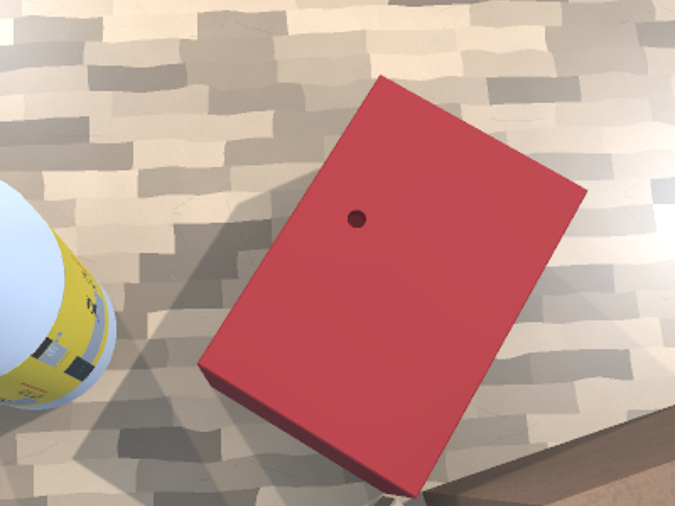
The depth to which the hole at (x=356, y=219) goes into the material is 0.5 centimetres.
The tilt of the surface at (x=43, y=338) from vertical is 0°.
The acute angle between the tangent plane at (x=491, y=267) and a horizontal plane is 0°.
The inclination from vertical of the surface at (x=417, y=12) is 90°.
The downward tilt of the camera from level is 74°.
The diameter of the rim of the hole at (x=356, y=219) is 0.5 centimetres.
